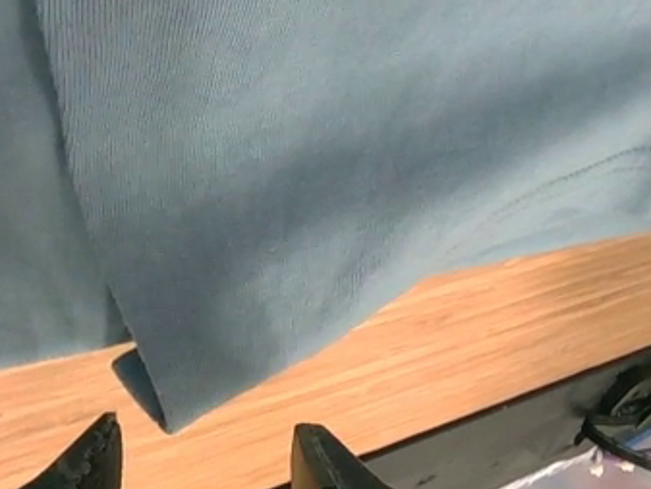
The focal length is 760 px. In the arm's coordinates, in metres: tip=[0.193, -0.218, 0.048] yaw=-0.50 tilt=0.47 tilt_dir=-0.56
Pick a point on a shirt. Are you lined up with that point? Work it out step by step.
Shirt: pixel (381, 97)
Spot straight below the gripper: (197, 403)
Offset right in the image ≈ 0.039 m
Offset up in the image ≈ 0.054 m
Image right, in the arm's axes = (cos(yaw), sin(yaw)) = (cos(-0.50), sin(-0.50)) = (0.878, -0.479)
Image up, in the arm's axes = (-sin(yaw), cos(yaw)) = (0.479, 0.878)
Move = offset right · image right + offset up · image up = 0.039 · (0.878, -0.479) + 0.054 · (0.479, 0.878) = (0.060, 0.029) m
Goal = tip + move = (0.193, -0.218) + (0.060, 0.029) = (0.253, -0.189) m
Length of the move = √(0.060² + 0.029²) = 0.067 m
Lined up (within 0.02 m)? 0.067 ≥ 0.02, so no
